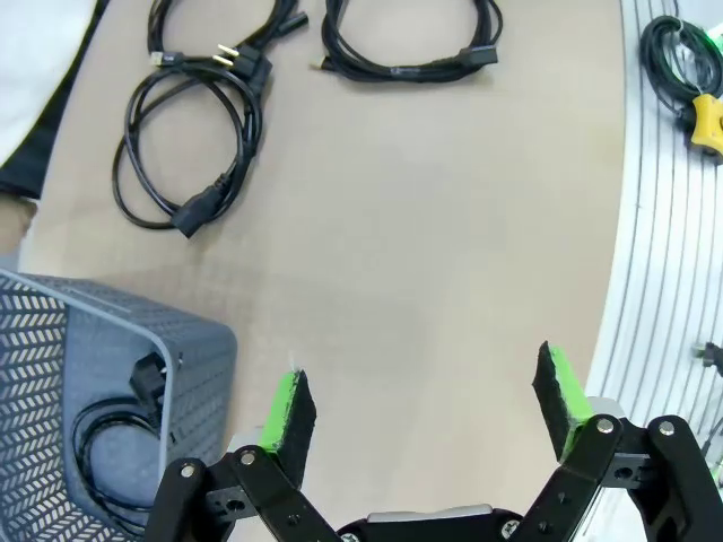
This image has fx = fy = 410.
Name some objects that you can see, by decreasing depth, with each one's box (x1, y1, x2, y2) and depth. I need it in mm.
gray plastic basket: [0, 270, 236, 542]; 355 mm
coiled black power cable: [71, 396, 158, 540]; 346 mm
coiled black power cable: [321, 0, 503, 82]; 321 mm
coiled black power cable: [112, 0, 308, 238]; 312 mm

